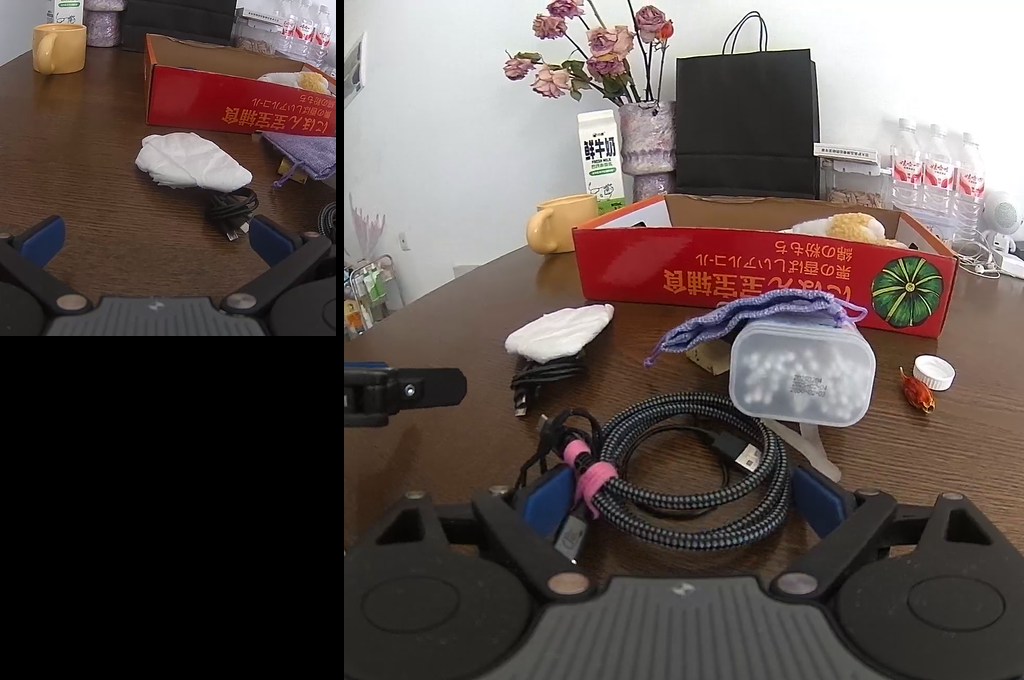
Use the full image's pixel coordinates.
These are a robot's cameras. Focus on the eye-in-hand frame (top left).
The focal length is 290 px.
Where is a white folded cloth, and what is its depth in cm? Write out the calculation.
Location: (190, 164)
Opposite edges: (137, 156), (240, 164)
Size in pixels = √((240 - 137)² + (164 - 156)²) = 103 px
True size ≈ 8.8 cm
Depth = focal length × true size / size in pixels = 290 × 8.8 / 103 = 24.8 cm
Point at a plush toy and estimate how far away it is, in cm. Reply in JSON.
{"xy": [299, 79], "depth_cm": 38.5}
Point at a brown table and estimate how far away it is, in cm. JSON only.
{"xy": [4, 158], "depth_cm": 24.0}
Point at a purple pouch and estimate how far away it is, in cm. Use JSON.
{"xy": [325, 153], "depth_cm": 24.1}
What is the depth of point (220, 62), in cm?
51.8
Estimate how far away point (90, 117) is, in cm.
33.4
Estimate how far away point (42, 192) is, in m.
0.21
